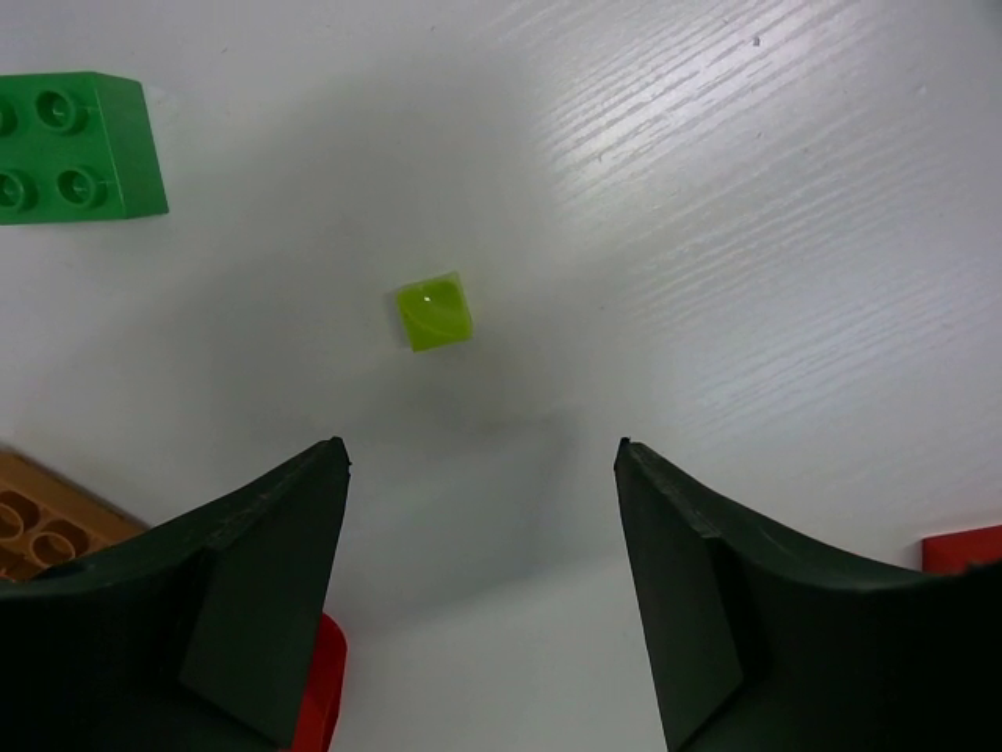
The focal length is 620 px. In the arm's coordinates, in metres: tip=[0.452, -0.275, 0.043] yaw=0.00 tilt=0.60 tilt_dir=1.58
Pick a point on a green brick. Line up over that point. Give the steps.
Green brick: pixel (79, 152)
Going straight down, the gripper lands at: (483, 412)
Error right in the picture ≈ -0.090 m
Error up in the picture ≈ 0.070 m
Picture right, in the arm's axes = (cos(yaw), sin(yaw)) = (cos(0.00), sin(0.00)) = (1.000, 0.000)
Picture up, in the arm's axes = (-sin(yaw), cos(yaw)) = (0.000, 1.000)
Move = error right × picture right + error up × picture up = -0.090 × (1.000, 0.000) + 0.070 × (0.000, 1.000) = (-0.090, 0.070) m
New position = tip + move = (0.452, -0.275) + (-0.090, 0.070) = (0.362, -0.205) m
Length of the move = √((-0.090)² + 0.070²) = 0.114 m
Already lined up (within 0.02 m)? 0.114 ≥ 0.02, so no
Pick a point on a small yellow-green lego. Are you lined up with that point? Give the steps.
Small yellow-green lego: pixel (432, 304)
Going straight down, the gripper lands at: (483, 412)
Error right in the picture ≈ -0.012 m
Error up in the picture ≈ 0.033 m
Picture right, in the arm's axes = (cos(yaw), sin(yaw)) = (cos(0.00), sin(0.00)) = (1.000, 0.000)
Picture up, in the arm's axes = (-sin(yaw), cos(yaw)) = (0.000, 1.000)
Move = error right × picture right + error up × picture up = -0.012 × (1.000, 0.000) + 0.033 × (0.000, 1.000) = (-0.012, 0.033) m
New position = tip + move = (0.452, -0.275) + (-0.012, 0.033) = (0.440, -0.242) m
Length of the move = √((-0.012)² + 0.033²) = 0.035 m
Lined up (within 0.02 m)? 0.035 ≥ 0.02, so no
